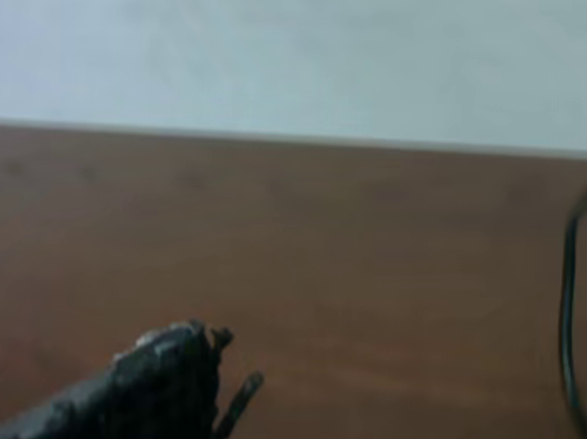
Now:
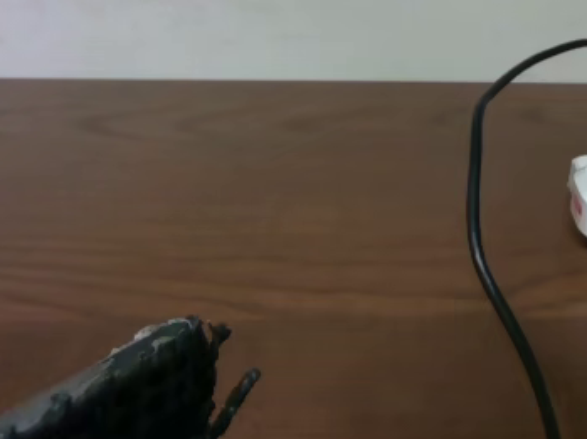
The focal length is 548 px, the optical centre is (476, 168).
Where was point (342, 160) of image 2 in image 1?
[420, 230]
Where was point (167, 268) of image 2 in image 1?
[252, 332]
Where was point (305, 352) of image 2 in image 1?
[377, 436]
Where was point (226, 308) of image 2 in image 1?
[304, 380]
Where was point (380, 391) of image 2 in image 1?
out of view
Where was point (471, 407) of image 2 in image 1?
out of view
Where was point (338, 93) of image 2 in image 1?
[419, 159]
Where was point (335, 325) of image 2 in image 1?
[407, 410]
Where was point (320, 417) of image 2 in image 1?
out of view
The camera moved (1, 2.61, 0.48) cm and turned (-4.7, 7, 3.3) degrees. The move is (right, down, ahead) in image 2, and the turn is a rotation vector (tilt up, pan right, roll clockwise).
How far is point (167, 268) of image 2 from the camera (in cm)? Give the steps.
In image 1: (252, 332)
Lens distortion: small
Corrected for the turn = (252, 332) rotated by (4.7, -7, -3.3) degrees = (185, 307)
Disparity in y = 307 - 268 = 39 px
Pixels from centre = 307 - 168 = 139 px
Depth = (focal length * move down - pixels from centre * move ahead) / disparity = (548 * 2.61 - 139 * 0.48) / 39 = (1430.28 - 66.72) / 39 = 1363.56 / 39 = 35.0 cm
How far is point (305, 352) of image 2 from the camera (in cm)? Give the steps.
In image 1: (377, 436)
Lens distortion: small
Corrected for the turn = (377, 436) rotated by (4.7, -7, -3.3) degrees = (325, 396)
Disparity in y = 396 - 352 = 44 px
Pixels from centre = 396 - 168 = 228 px
Depth = (focal length * move down - pixels from centre * move ahead) / disparity = (548 * 2.61 - 228 * 0.48) / 44 = (1430.28 - 109.44) / 44 = 1320.84 / 44 = 30.0 cm
